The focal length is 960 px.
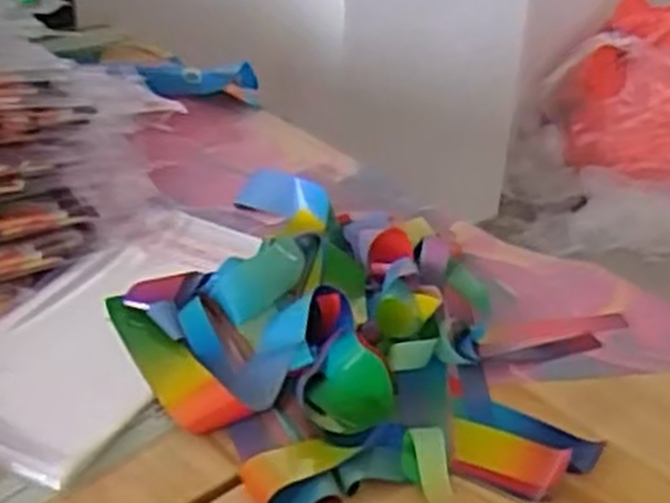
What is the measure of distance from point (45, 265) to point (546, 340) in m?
0.433

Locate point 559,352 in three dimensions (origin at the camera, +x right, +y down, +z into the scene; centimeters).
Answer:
(17.7, 7.9, 75.5)

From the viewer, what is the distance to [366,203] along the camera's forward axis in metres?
0.984

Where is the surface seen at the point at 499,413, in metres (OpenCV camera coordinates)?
(0.117, 0.115, 0.684)

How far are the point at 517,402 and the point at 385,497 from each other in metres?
0.137

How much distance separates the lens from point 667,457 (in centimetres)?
64.8

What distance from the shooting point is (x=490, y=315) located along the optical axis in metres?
0.781

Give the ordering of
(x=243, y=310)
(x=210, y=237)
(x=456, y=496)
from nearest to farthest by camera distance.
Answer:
(x=456, y=496) < (x=243, y=310) < (x=210, y=237)

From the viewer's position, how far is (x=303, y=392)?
2.286ft

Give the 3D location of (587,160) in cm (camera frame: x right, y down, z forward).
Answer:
(55.2, -19.8, 207.9)

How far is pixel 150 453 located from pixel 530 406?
0.884 ft

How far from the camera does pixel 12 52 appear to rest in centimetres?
103.3

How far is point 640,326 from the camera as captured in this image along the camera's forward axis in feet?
2.571

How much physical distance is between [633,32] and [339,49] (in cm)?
68.8

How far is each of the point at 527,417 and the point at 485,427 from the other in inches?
1.31

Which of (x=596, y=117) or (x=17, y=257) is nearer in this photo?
(x=17, y=257)

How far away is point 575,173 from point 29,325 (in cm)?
152.0

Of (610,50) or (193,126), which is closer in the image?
(193,126)

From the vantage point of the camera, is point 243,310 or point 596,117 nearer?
point 243,310

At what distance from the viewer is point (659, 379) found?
721 mm

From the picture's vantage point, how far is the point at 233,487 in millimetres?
633

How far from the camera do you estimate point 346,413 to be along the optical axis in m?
0.688

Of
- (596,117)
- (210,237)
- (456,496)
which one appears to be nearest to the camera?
(456,496)
